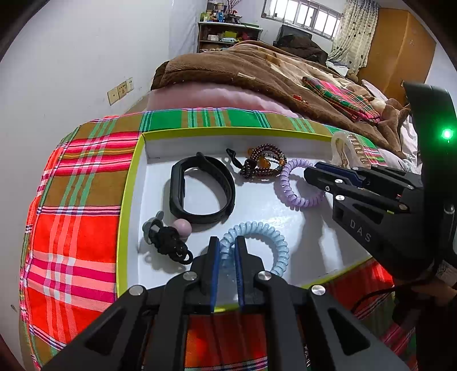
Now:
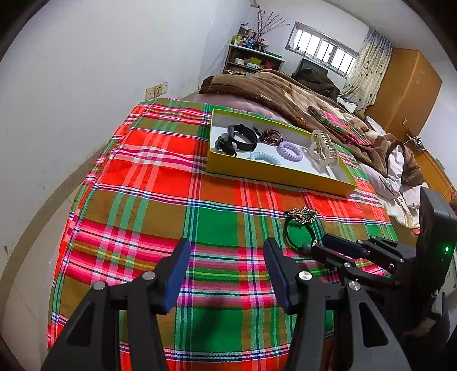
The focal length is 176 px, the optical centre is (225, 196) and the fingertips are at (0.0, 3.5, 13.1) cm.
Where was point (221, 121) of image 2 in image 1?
[163, 150]
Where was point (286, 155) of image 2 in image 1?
[295, 204]
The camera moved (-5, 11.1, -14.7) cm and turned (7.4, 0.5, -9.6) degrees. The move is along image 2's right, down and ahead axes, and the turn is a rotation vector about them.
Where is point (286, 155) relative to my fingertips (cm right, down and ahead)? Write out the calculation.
Match in image 1: (295, 204)
Lens distortion: small
Corrected for the turn = (295, 204) rotated by (-7.4, -0.5, 9.6) degrees = (290, 239)
Disparity in y = 239 - 155 = 84 px
Pixels from centre = 239 - 196 = 43 px
Depth = (focal length * move down - pixels from centre * move ahead) / disparity = (176 * 11.1 - 43 * (-14.7)) / 84 = (1953.6 - (-632.1)) / 84 = 2585.7 / 84 = 30.8 cm
Right of the camera ~ 11.2 cm
Down from the camera ~ -7.5 cm
From the fingertips = (right, down, depth) - fingertips = (11.2, -7.5, 30.8) - (0.0, 3.5, 13.1) = (11.2, -11.0, 17.7) cm
Is that point where the fingertips would close? no
